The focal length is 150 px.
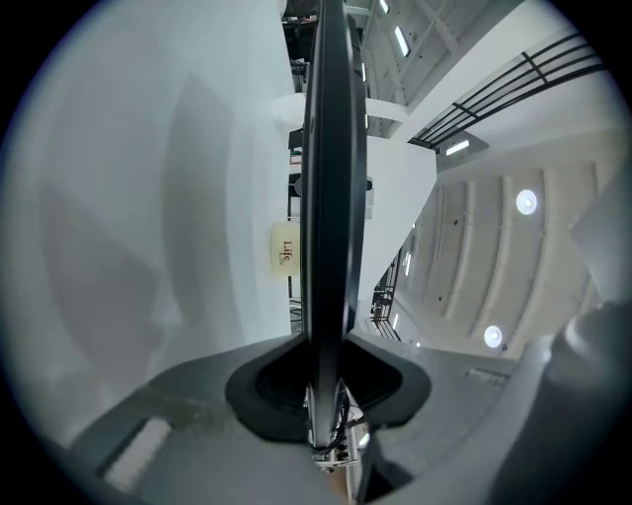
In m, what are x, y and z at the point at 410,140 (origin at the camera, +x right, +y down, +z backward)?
(2.103, -2.719, -2.642)

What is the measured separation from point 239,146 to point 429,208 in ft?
24.088

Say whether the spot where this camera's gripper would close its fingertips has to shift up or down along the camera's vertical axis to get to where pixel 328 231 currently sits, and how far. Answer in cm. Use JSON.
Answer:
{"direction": "up", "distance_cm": 6.6}

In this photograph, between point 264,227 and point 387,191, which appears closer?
point 264,227

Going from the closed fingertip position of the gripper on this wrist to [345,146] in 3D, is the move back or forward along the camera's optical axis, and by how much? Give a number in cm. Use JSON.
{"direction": "back", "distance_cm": 3.9}

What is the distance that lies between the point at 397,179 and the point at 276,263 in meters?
3.460

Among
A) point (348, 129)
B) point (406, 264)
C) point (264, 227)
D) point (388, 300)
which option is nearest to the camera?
point (348, 129)

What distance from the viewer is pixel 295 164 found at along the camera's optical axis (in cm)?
235.4

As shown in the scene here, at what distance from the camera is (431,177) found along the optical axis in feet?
8.959

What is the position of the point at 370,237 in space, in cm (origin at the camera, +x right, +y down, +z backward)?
(110.1, -42.0, -313.8)

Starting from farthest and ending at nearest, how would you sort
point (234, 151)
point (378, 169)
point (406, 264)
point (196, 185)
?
1. point (406, 264)
2. point (378, 169)
3. point (234, 151)
4. point (196, 185)

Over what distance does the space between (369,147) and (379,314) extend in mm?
5051

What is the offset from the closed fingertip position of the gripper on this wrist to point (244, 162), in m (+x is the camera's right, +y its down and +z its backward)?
(-0.106, -0.176, -0.052)

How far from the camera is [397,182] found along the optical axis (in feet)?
9.165

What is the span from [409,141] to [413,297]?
6.106 m

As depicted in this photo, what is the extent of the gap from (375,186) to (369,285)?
2.260 m

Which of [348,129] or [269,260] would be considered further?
[269,260]

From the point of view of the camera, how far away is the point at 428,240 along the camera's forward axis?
547.1 cm

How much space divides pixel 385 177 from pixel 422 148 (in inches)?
50.27

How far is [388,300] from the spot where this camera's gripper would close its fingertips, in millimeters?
5550

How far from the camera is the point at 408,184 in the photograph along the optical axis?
2798 mm

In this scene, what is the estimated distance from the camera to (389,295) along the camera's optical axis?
4926 mm

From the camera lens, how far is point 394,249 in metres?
3.220

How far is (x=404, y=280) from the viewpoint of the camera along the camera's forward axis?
6829mm

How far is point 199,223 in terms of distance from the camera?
0.358 feet

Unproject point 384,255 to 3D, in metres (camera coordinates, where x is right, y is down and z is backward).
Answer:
(1.480, -0.011, -3.270)

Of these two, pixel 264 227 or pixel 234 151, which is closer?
pixel 234 151
